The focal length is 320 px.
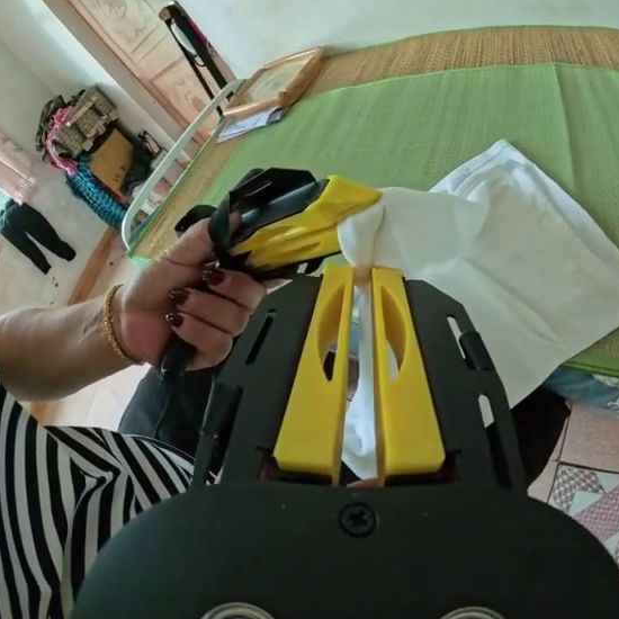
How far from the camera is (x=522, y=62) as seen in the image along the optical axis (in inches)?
19.05

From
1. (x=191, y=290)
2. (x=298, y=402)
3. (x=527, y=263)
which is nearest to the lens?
(x=298, y=402)

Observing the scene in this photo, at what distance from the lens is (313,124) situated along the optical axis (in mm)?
776

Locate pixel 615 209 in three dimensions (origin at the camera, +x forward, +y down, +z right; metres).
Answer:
(0.299, -0.136, 0.437)

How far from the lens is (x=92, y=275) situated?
103.75 inches

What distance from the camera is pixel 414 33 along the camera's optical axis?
2.393 feet

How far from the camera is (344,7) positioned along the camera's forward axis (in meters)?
0.74

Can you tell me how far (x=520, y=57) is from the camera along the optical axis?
0.49m

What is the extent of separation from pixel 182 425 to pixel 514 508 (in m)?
0.47

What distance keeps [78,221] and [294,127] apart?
2.63 m

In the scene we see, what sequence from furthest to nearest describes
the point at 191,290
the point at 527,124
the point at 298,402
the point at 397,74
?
the point at 397,74, the point at 527,124, the point at 191,290, the point at 298,402

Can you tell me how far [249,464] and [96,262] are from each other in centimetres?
328.3

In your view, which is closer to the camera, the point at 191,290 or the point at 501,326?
the point at 191,290

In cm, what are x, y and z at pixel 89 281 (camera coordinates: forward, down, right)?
(263.3, -20.8, -209.9)

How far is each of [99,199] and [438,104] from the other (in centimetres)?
255.8

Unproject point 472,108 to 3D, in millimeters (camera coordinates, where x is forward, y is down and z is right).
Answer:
(511, -417, 328)

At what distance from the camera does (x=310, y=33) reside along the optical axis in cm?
88.2

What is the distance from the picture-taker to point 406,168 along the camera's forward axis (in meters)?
0.54

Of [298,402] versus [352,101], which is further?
[352,101]

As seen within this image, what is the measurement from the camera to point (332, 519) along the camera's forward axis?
49 millimetres

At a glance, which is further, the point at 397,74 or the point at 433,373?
the point at 397,74

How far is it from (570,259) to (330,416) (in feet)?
1.41

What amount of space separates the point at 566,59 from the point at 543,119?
281 mm
